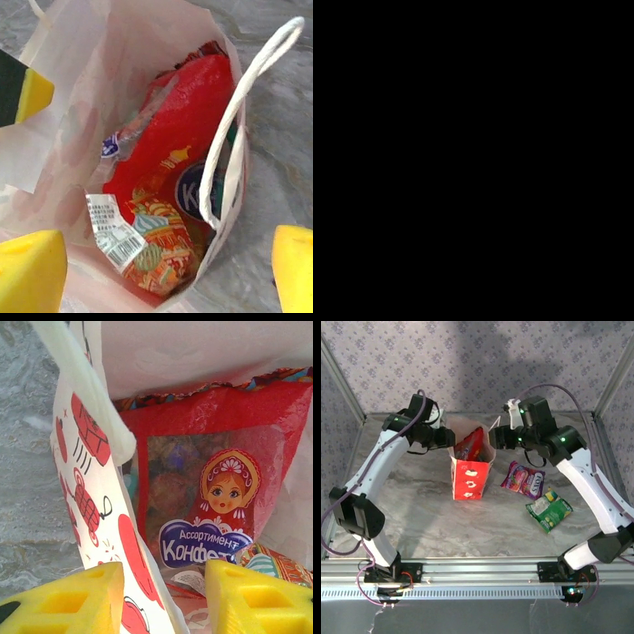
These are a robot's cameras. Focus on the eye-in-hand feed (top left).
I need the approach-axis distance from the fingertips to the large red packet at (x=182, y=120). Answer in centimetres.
16.1 centimetres
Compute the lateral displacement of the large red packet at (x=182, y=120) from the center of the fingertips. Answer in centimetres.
right: 1.2 centimetres
